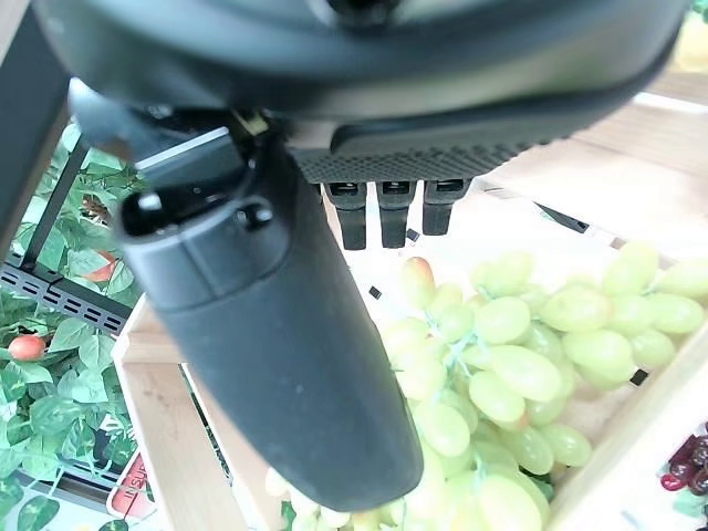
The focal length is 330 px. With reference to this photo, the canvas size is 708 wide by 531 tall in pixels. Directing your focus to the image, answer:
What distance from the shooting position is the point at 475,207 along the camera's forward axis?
1.021ft

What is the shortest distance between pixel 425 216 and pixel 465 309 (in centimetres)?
7.6

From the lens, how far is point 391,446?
0.09m

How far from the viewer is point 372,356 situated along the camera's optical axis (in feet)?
0.28

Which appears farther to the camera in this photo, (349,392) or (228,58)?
(349,392)

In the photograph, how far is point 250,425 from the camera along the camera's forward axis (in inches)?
3.14

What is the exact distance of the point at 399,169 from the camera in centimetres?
8.7

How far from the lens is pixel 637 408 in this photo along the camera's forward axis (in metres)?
0.18

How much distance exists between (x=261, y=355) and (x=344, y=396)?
24 mm

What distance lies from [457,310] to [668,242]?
15.4cm

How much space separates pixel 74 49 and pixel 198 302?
4.2 centimetres

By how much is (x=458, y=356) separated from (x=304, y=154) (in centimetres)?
15.2

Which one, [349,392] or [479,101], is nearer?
[479,101]

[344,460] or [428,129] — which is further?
[344,460]

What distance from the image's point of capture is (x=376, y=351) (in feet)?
0.29

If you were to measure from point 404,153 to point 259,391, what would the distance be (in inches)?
2.46

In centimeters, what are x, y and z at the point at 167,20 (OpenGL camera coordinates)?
(-2.3, 3.2, -4.2)

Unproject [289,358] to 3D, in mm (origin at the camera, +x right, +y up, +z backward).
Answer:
(-14, -18, -71)

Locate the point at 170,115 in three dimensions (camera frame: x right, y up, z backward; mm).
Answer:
(-29, 26, -54)

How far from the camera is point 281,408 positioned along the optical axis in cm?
7.8

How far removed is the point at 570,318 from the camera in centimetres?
18.6

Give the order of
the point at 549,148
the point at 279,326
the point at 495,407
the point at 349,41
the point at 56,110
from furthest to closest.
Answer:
the point at 549,148 → the point at 495,407 → the point at 56,110 → the point at 279,326 → the point at 349,41

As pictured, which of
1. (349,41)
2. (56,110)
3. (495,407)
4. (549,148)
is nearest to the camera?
(349,41)
